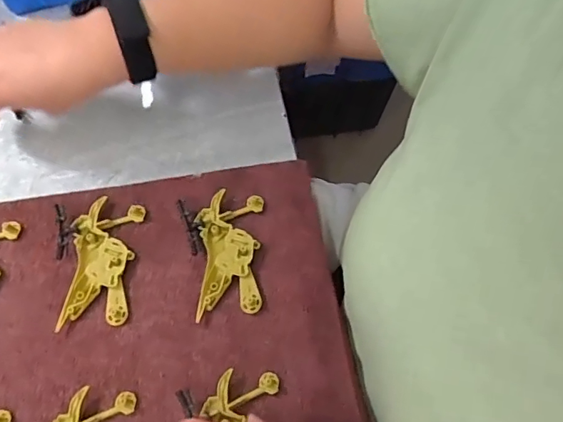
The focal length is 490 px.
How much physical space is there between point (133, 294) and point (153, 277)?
20 millimetres

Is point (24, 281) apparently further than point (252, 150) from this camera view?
No

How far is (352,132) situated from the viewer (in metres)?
1.429

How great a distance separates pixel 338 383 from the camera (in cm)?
35.3

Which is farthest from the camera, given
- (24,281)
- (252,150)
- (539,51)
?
(252,150)

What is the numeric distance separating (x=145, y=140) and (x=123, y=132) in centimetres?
2.3

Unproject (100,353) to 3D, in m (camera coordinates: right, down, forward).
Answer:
(-0.134, 0.105, 0.362)

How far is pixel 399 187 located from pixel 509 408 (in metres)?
0.136

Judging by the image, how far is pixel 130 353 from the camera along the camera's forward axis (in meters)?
0.364

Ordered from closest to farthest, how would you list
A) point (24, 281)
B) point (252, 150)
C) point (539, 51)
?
point (539, 51) < point (24, 281) < point (252, 150)

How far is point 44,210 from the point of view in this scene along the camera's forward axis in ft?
1.335

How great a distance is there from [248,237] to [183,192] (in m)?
0.071

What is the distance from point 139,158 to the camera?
438 millimetres

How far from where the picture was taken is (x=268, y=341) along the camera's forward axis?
1.207ft

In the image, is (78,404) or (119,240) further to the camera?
(119,240)

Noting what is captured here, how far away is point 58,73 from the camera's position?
0.350m

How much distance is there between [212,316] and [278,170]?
5.38 inches

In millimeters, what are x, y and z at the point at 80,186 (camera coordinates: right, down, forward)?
(-174, -21, 425)

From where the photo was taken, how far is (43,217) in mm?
405

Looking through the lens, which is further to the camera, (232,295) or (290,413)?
(232,295)

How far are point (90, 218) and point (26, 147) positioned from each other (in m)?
0.107

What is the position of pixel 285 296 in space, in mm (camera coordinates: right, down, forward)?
(3, 67, 382)

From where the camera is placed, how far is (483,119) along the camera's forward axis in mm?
261
